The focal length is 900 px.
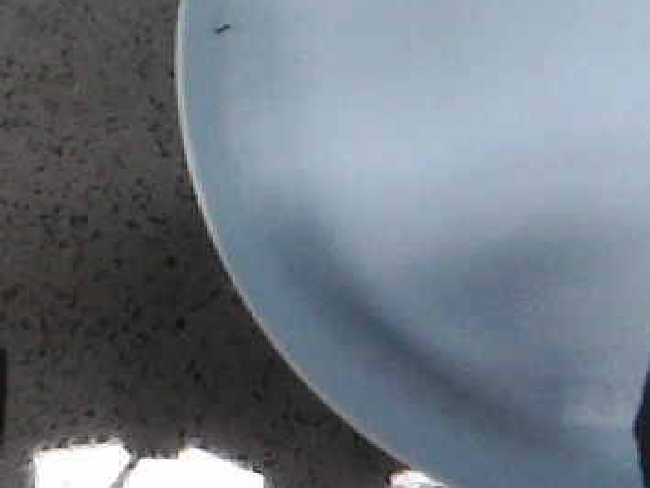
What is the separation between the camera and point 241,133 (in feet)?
0.609

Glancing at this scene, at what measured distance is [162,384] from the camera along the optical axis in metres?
0.194

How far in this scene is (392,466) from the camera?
19.3 cm

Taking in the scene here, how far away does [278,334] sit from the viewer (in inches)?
6.84

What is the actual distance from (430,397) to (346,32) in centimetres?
8.0

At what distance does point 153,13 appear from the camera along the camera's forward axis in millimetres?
197

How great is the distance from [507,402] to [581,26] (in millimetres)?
83

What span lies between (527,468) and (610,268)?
46 mm

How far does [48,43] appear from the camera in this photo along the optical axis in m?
0.197

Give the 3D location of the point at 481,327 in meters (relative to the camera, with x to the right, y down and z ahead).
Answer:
(0.033, 0.018, 0.193)

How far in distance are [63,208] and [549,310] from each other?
0.350 ft

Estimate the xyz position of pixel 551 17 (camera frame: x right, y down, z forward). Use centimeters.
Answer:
(5.0, -5.0, 19.6)

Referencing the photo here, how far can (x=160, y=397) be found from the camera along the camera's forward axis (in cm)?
19.4

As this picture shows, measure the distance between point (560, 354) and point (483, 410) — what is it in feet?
0.069

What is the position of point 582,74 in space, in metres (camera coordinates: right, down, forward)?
(0.056, -0.037, 0.195)

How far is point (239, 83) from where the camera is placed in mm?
187

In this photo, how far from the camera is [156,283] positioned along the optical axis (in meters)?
0.195

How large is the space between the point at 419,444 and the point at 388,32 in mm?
88
